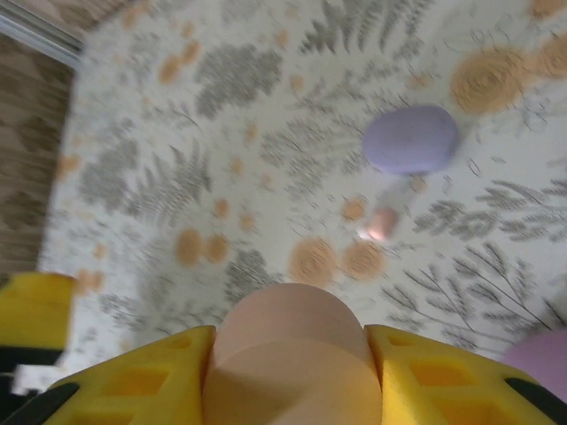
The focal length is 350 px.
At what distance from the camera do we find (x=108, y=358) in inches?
15.65

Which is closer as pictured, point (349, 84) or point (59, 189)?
point (349, 84)

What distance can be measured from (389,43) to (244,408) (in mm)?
274

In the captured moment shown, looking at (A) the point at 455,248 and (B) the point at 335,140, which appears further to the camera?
(B) the point at 335,140

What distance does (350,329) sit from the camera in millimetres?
79

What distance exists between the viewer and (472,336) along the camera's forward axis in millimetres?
199

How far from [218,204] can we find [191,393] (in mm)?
282

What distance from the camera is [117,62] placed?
529 millimetres

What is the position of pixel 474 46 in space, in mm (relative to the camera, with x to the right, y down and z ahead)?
(126, -111, 229)

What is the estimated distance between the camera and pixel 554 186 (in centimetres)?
19.0

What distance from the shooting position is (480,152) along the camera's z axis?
215 mm

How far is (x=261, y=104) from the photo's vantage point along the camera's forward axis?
332 mm

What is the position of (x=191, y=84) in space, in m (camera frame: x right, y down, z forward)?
(-0.111, -0.150, 0.405)

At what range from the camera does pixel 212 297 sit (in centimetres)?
32.2

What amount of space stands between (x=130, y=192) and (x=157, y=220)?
76mm

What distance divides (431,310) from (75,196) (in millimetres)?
523

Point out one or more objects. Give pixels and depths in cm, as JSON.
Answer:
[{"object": "lilac case", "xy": [410, 139], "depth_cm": 21.5}, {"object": "peach-pink charging case", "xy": [291, 373], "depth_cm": 7.1}]

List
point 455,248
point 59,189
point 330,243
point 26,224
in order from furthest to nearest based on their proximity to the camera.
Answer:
point 26,224 → point 59,189 → point 330,243 → point 455,248
